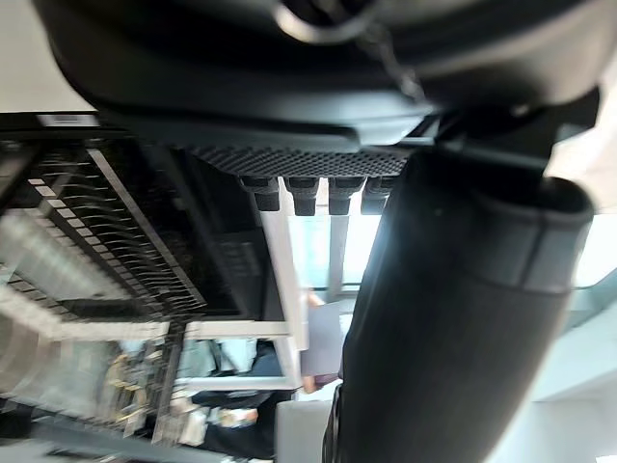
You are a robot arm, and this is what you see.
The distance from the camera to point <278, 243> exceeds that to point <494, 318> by 17 inches.
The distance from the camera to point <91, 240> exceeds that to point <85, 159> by 5 inches.
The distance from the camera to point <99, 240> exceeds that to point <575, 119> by 18 inches.
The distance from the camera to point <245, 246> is 20 inches.
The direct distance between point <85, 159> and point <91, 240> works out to 7 inches.
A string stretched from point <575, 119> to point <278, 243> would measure 18 inches.
